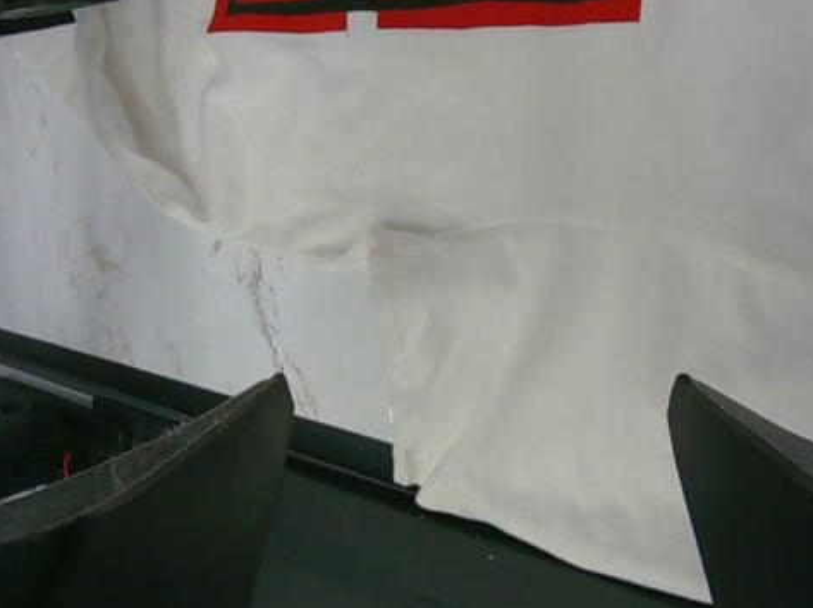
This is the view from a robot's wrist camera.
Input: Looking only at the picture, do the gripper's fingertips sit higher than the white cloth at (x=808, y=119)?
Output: No.
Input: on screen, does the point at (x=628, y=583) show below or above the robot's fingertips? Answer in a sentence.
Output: The point at (x=628, y=583) appears below the robot's fingertips in the 2D image.
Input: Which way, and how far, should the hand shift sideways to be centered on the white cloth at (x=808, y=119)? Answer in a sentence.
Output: Seen from the wrist camera, the white cloth at (x=808, y=119) is offset from the fingertips by 12 cm right.
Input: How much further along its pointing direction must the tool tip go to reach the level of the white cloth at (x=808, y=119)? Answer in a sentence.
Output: Depth-wise, along the approach, the white cloth at (x=808, y=119) lies in front of the fingers by 13 cm.
